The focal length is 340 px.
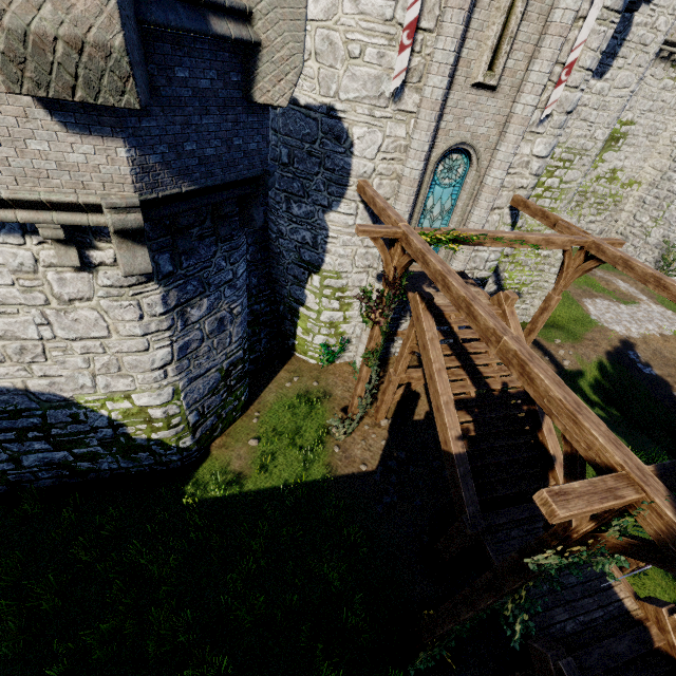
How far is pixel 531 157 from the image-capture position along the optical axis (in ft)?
36.6

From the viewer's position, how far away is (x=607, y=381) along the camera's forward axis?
16750 mm

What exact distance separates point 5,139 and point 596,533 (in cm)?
862

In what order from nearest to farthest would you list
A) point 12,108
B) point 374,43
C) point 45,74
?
point 45,74, point 12,108, point 374,43

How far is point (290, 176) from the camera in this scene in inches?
435

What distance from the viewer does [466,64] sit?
892 cm

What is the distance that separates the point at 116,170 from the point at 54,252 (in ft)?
6.89

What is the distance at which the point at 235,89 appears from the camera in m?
5.83

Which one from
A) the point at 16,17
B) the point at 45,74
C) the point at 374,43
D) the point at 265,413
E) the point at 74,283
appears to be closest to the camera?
the point at 16,17

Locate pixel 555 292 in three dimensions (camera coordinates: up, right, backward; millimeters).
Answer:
(1426, 6738, -10492)

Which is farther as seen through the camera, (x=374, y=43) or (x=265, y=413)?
(x=265, y=413)

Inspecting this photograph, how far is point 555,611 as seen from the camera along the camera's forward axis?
7102mm

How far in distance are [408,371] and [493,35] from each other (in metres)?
9.52

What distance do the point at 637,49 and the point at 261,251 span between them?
53.8ft

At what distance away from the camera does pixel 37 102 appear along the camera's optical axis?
420 cm

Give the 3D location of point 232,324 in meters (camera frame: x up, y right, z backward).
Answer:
(0.37, -2.97, -9.55)

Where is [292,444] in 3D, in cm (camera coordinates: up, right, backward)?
(-374, -162, -1190)

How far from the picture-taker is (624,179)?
26.9 meters

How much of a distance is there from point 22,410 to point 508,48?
14879 millimetres

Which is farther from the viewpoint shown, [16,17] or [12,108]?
[12,108]

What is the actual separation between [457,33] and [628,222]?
29713 millimetres

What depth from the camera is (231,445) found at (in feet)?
37.8

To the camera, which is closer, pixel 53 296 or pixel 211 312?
pixel 53 296
